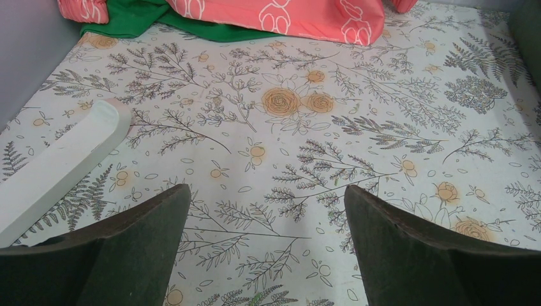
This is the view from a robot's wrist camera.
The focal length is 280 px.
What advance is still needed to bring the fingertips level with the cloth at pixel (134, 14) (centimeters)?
26.7
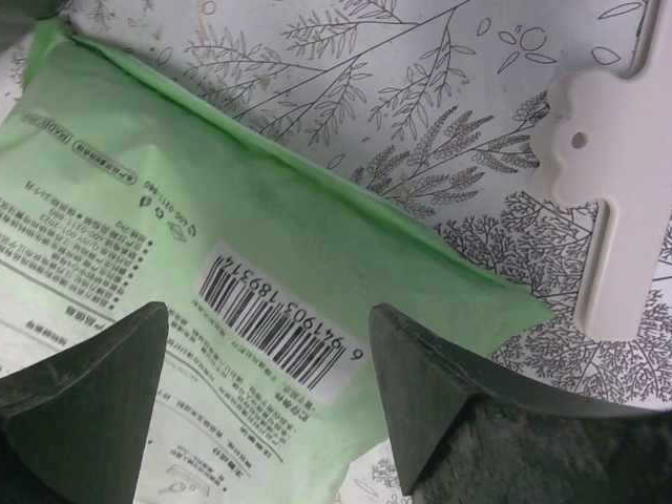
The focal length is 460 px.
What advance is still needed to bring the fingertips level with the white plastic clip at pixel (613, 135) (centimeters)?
4.3
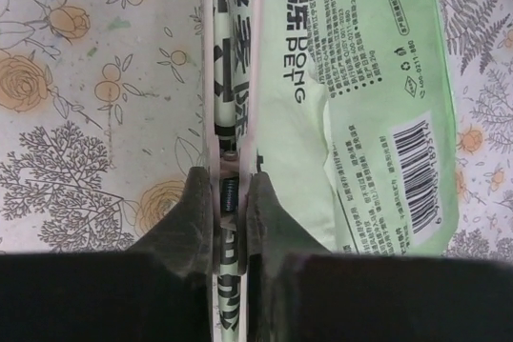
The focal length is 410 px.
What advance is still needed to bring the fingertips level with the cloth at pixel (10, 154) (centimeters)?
3.9
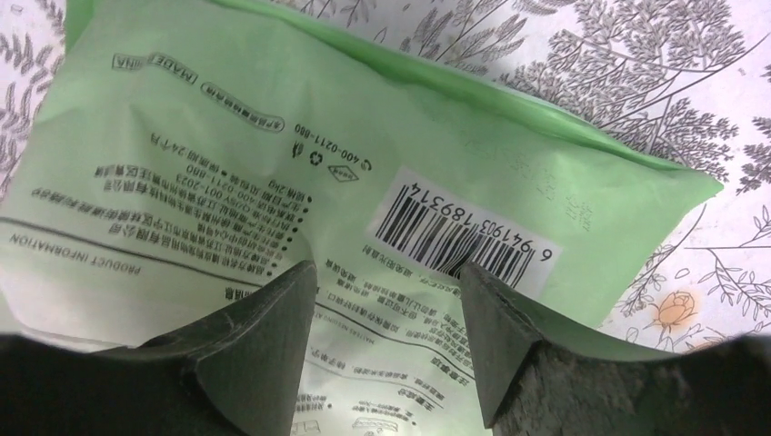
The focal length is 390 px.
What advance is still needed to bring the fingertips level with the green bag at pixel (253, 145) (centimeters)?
3.1
